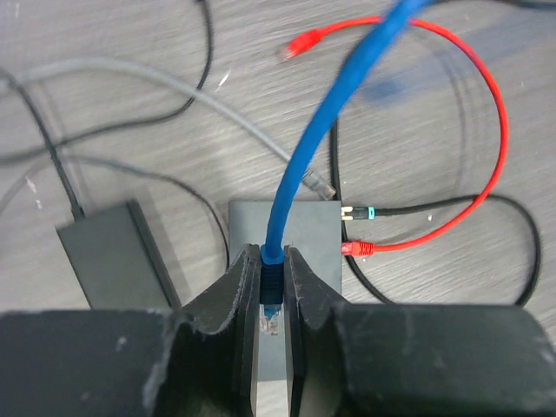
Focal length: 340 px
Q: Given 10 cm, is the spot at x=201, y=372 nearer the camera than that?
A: Yes.
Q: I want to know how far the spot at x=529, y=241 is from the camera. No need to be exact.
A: Roughly 36 cm.
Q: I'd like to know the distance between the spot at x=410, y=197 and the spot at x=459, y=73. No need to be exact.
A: Roughly 14 cm.
